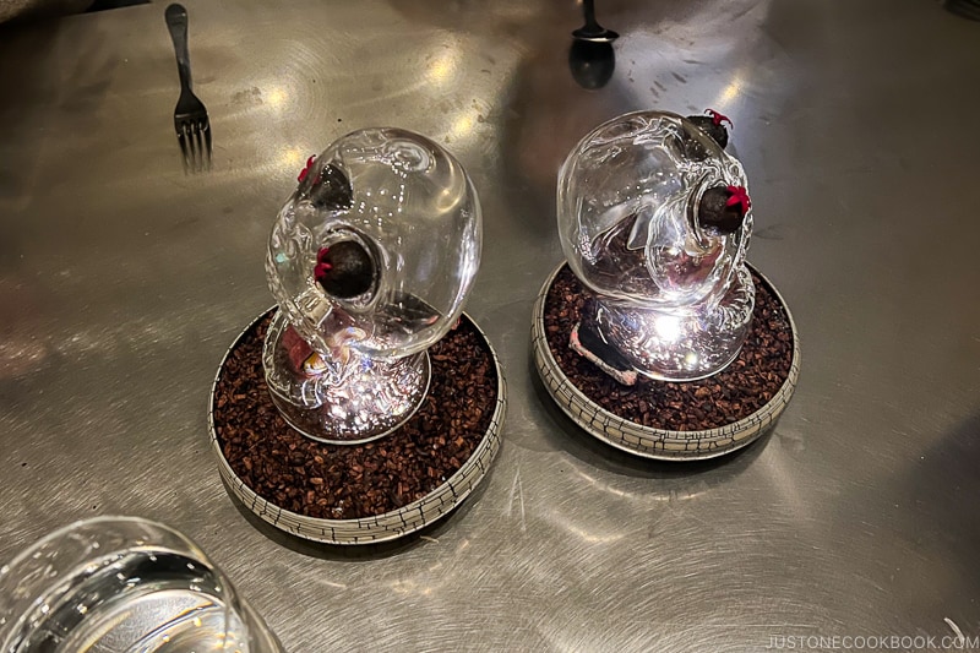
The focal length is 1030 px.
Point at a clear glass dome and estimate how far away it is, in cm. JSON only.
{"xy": [366, 281], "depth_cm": 48.6}
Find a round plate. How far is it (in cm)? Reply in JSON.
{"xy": [381, 521], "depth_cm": 53.5}
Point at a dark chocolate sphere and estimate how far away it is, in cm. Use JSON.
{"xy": [346, 270], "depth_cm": 47.6}
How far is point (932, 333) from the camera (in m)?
0.684
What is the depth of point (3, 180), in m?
0.725
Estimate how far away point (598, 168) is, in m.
0.584
